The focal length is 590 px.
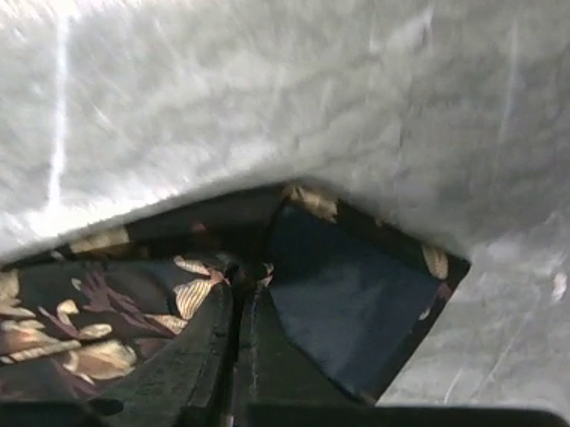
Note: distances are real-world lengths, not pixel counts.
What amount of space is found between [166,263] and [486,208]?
3.82 inches

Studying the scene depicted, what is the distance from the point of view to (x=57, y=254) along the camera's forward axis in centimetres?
19.6

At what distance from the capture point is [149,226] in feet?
0.608

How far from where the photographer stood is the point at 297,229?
17.4 centimetres

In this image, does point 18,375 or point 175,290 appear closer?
point 175,290

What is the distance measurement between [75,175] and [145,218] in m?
0.026

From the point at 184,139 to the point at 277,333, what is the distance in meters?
0.083

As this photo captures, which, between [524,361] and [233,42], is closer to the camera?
[233,42]

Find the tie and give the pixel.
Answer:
(41, 322)

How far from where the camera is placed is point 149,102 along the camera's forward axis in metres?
0.171

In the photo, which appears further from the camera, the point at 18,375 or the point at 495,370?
the point at 18,375

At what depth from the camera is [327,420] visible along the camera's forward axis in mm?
33

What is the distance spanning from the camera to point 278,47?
0.160 m

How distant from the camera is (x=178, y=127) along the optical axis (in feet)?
0.566

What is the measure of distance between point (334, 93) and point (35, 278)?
0.118m

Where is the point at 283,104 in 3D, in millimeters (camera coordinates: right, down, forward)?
(-1, -30, 165)

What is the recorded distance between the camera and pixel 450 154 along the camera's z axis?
164 mm

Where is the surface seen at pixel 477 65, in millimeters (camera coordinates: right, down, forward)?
(49, -38, 154)
